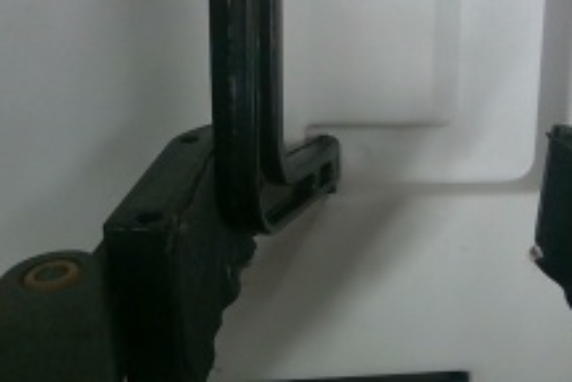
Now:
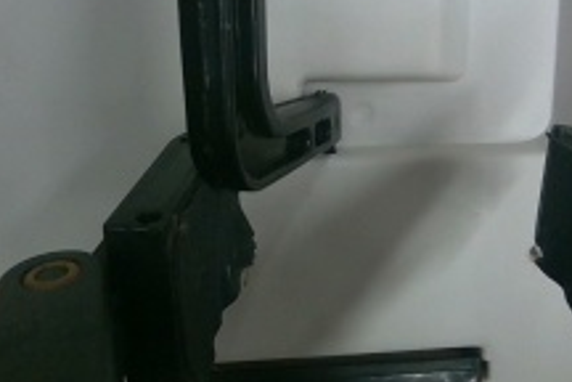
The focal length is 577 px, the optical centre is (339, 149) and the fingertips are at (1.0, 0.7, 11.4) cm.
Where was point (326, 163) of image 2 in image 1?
[327, 201]
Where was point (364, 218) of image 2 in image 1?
[362, 249]
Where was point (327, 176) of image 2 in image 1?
[329, 211]
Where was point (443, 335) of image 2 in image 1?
[432, 358]
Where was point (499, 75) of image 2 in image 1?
[485, 118]
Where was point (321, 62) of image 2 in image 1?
[324, 108]
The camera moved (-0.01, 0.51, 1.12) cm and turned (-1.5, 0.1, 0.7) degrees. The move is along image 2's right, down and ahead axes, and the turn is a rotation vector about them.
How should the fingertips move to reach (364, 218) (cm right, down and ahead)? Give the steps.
In image 1: (362, 249)
Lens distortion: small
Without the rotation = (362, 249) rotated by (1.5, -0.1, -0.7) degrees = (362, 233)
Shift in y = 233 − 218 = 15 px
Pixels from centre = 233 − 149 = 84 px
Depth = (focal length × move down − pixels from centre × move ahead) / shift = (577 × 0.51 − 84 × 1.12) / 15 = (294.27 − 94.08) / 15 = 200.19 / 15 = 13.3 cm
Right of the camera = (x − centre x) × depth / focal length = (364 − 339) × 13.3 / 577 = 0.6 cm
Down from the camera = (y − centre y) × depth / focal length = (218 − 149) × 13.3 / 577 = 1.6 cm
Offset = (right, down, depth) − fingertips = (0.6, 1.6, 13.3) − (1.0, 0.7, 11.4) = (-0.4, 0.9, 1.9) cm
Between the fingers? no
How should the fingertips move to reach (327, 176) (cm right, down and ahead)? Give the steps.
In image 1: (329, 211)
Lens distortion: small
Without the rotation = (329, 211) rotated by (1.5, -0.1, -0.7) degrees = (329, 196)
Shift in y = 196 − 176 = 20 px
Pixels from centre = 196 − 149 = 47 px
Depth = (focal length × move down − pixels from centre × move ahead) / shift = (577 × 0.51 − 47 × 1.12) / 20 = (294.27 − 52.64) / 20 = 241.63 / 20 = 12.1 cm
Right of the camera = (x − centre x) × depth / focal length = (327 − 339) × 12.1 / 577 = -0.3 cm
Down from the camera = (y − centre y) × depth / focal length = (176 − 149) × 12.1 / 577 = 0.6 cm
Offset = (right, down, depth) − fingertips = (-0.3, 0.6, 12.1) − (1.0, 0.7, 11.4) = (-1.3, -0.1, 0.7) cm
Between the fingers? maybe
